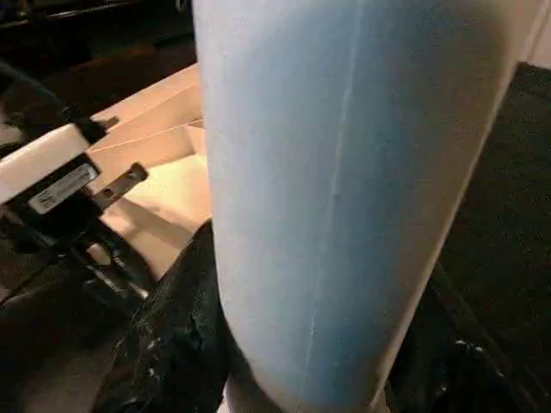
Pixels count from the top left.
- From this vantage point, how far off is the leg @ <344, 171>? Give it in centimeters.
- 4.6 cm
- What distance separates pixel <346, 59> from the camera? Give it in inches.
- 1.5 in
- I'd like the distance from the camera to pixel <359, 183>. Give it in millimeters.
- 47 mm
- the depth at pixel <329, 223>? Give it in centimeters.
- 5.1 cm
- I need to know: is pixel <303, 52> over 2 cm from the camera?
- yes
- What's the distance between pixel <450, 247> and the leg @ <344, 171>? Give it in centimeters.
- 26.3 cm
